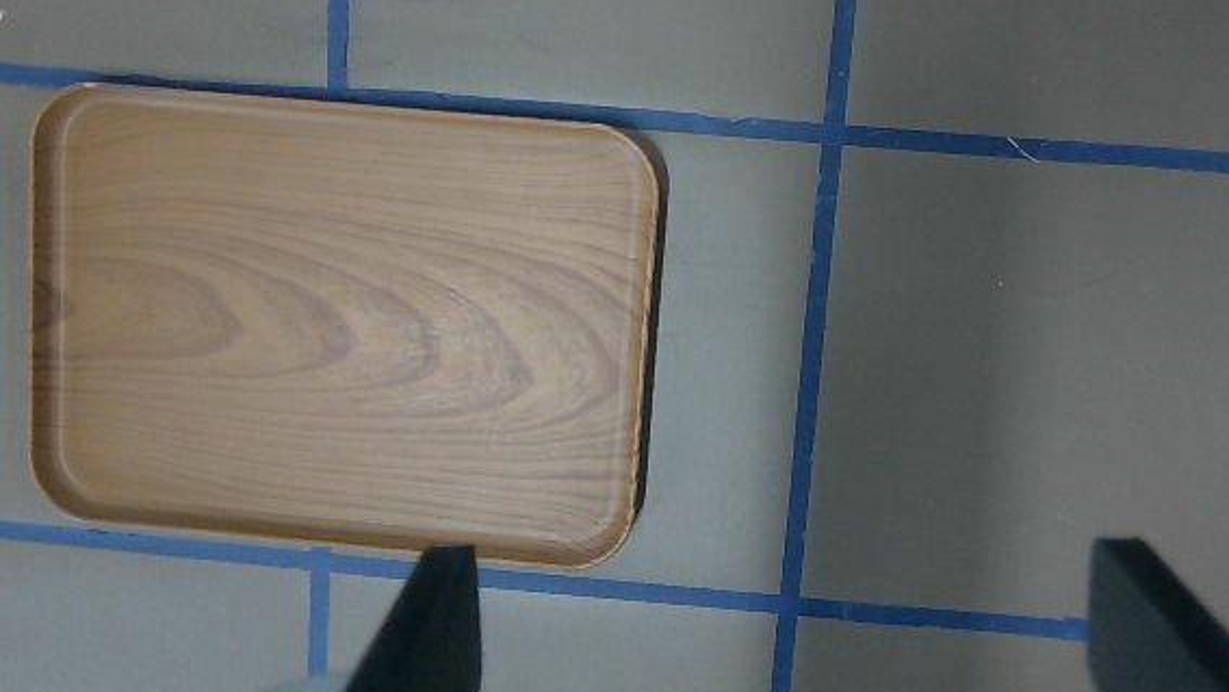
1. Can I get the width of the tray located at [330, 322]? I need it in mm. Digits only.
312
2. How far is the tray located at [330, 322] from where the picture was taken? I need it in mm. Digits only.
504
